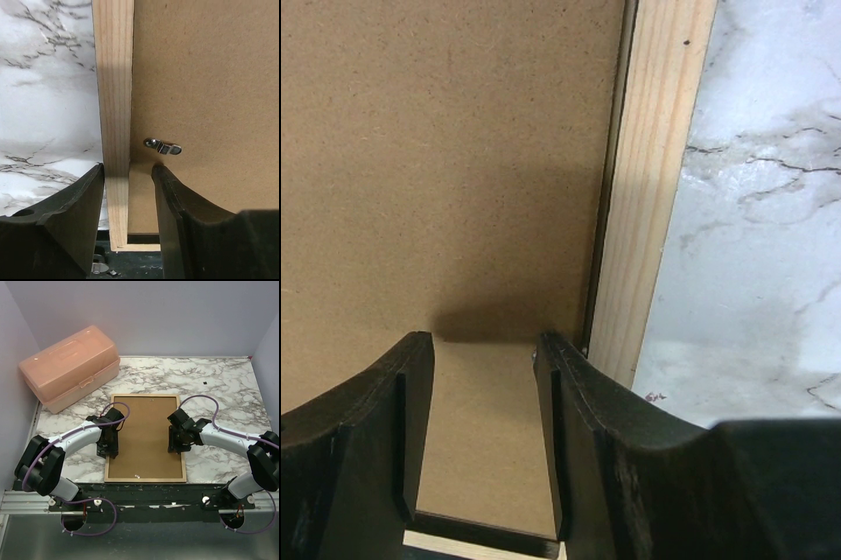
Does the board located at (360, 151) lie on the left-hand or right-hand side of the gripper?
Relative to the end effector, the board located at (360, 151) falls on the left.
How much farther forward along the gripper's pointing direction is the board located at (360, 151) than the fingertips in inches?
In the gripper's forward direction, the gap from the tips to the board located at (360, 151) measures 1.3 in.
